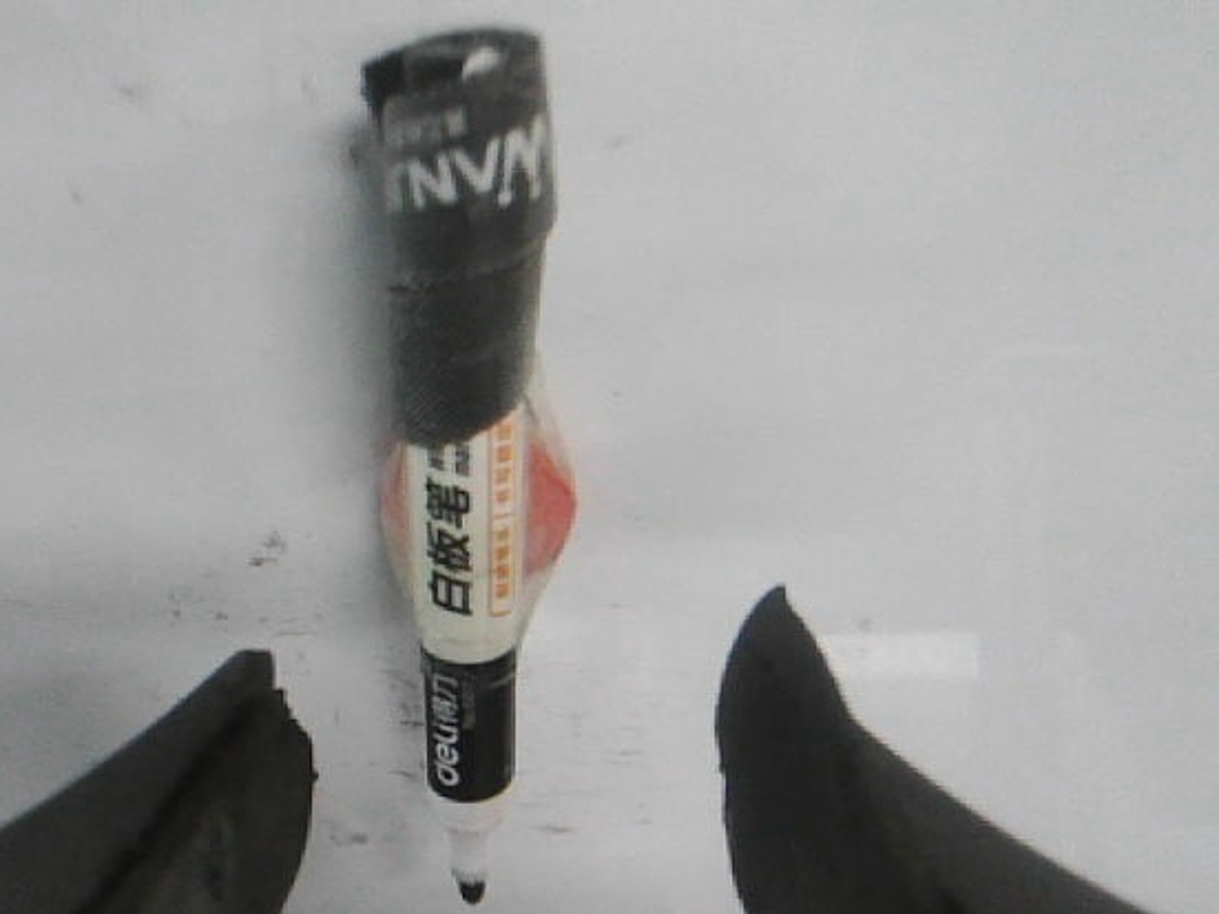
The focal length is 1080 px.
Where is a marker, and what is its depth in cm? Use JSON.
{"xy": [478, 487], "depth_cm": 14.3}
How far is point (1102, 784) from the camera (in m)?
0.208
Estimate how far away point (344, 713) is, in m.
0.197
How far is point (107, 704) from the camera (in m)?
0.195
